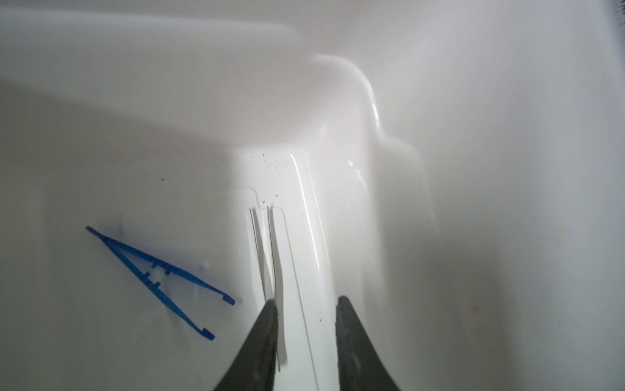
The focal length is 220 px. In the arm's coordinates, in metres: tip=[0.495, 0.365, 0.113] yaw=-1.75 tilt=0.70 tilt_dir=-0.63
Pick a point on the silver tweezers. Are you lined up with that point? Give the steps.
Silver tweezers: at (273, 253)
Spot straight below the gripper: (261, 270)
Error right in the picture ≈ 0.009 m
Error up in the picture ≈ 0.012 m
Picture right, in the arm's axes = (cos(yaw), sin(yaw)) = (cos(-1.75), sin(-1.75)) = (-0.178, -0.984)
Picture up, in the arm's axes = (-sin(yaw), cos(yaw)) = (0.984, -0.178)
Move = error right · picture right + error up · picture up = 0.009 · (-0.178, -0.984) + 0.012 · (0.984, -0.178) = (0.010, -0.011) m
New position = tip + move = (0.495, 0.365) + (0.010, -0.011) = (0.505, 0.354) m
Length of the move = √(0.010² + (-0.011)²) = 0.015 m
Lined up (within 0.02 m)? 0.015 < 0.02, so yes
